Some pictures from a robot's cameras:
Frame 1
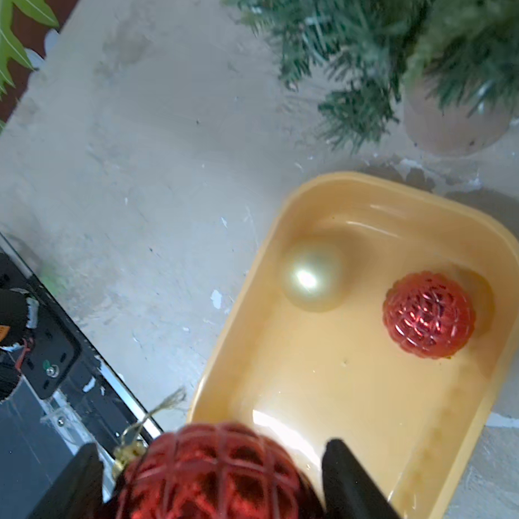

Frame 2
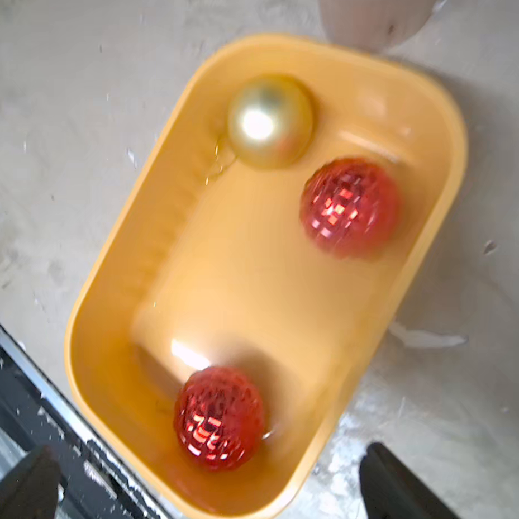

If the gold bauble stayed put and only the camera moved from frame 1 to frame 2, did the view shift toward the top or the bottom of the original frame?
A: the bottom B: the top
A
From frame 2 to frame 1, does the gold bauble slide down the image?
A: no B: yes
B
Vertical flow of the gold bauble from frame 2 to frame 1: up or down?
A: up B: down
B
